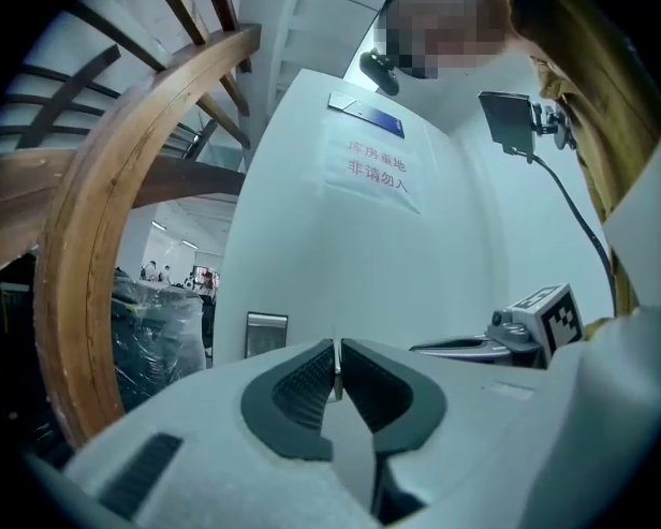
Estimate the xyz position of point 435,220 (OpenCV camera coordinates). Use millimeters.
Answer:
(309, -130, 422)

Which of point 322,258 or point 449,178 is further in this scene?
point 449,178

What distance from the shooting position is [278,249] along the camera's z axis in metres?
0.289

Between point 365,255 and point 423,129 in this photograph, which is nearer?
point 365,255

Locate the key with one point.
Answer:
(336,369)

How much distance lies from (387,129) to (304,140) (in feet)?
1.092

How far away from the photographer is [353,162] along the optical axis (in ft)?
1.237

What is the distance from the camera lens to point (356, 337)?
296 millimetres

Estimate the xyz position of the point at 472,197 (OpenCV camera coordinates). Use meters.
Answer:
(0.615, -0.289, 0.538)

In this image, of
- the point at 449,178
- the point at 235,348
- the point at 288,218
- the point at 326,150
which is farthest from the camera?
the point at 449,178

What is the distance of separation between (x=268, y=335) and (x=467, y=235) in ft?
2.163

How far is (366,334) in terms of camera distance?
0.993ft

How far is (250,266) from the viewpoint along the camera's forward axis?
0.269m

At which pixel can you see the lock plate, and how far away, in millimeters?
[267,337], 250 millimeters

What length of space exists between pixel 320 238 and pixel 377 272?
0.138m

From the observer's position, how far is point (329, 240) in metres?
0.320

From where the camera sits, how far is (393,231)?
368 mm

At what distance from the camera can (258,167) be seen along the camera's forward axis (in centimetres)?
30.5

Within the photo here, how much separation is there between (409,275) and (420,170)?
0.371m
